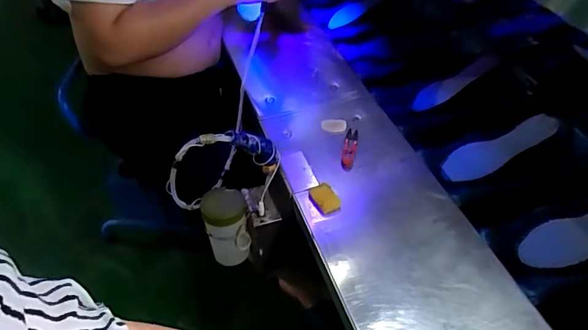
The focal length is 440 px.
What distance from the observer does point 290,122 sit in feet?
2.749

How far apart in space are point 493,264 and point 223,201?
1.419 ft

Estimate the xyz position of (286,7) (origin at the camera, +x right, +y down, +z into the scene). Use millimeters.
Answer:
(-21, -460, 1291)

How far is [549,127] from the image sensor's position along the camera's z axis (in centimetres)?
79.4

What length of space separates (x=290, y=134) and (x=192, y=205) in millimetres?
220

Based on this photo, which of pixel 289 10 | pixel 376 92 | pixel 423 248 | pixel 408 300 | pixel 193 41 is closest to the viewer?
pixel 408 300

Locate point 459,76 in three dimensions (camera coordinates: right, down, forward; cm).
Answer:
(35.7, -19.1, 95.2)

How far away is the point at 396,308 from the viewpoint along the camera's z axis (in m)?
0.571

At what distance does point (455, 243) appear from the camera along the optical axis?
64.6 cm

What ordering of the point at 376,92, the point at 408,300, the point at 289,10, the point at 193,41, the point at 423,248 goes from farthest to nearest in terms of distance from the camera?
the point at 289,10 → the point at 376,92 → the point at 193,41 → the point at 423,248 → the point at 408,300

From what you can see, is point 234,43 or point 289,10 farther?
point 289,10

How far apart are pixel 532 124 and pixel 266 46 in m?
0.559

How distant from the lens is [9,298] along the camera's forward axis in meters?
0.215

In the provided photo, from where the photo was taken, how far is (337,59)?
1018mm

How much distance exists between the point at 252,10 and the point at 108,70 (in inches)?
13.71

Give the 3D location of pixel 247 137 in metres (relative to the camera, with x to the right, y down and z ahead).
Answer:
(-0.070, -0.042, 0.665)

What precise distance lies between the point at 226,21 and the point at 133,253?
0.840 metres

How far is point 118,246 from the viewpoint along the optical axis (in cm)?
146.5

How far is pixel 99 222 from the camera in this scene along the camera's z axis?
145.8 centimetres

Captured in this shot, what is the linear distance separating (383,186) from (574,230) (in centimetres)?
29.3

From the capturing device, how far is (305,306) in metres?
1.249

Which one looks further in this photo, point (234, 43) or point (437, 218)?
point (234, 43)

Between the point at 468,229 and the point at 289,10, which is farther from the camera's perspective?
the point at 289,10
